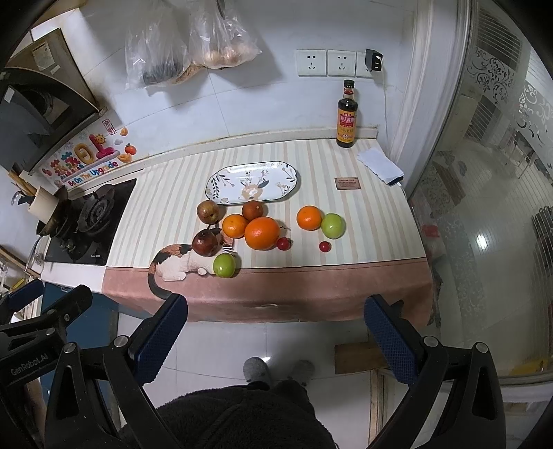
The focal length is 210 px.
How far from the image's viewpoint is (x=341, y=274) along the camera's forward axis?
1.559 feet

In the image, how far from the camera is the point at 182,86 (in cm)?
51.5

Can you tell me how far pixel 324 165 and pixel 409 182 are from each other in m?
0.368

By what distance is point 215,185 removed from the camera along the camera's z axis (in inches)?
25.45

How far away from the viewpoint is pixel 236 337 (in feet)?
3.742

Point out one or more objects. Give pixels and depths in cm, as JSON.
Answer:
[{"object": "empty oval plate", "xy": [221, 182], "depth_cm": 65.6}]

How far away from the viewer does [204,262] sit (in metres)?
0.536

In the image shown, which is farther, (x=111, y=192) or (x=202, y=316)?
(x=111, y=192)

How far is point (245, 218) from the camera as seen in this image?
21.61 inches

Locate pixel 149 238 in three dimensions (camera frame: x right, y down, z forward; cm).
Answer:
(-40.1, 1.0, 60.2)

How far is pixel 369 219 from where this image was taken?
0.535 m

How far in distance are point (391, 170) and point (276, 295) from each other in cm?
51.9

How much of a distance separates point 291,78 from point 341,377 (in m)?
1.387

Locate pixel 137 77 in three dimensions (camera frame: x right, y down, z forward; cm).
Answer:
(-36.1, -41.1, 35.5)

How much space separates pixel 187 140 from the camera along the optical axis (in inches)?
28.36

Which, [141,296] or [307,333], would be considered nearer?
[141,296]

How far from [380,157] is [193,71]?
0.649 metres

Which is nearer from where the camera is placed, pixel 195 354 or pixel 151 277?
pixel 151 277
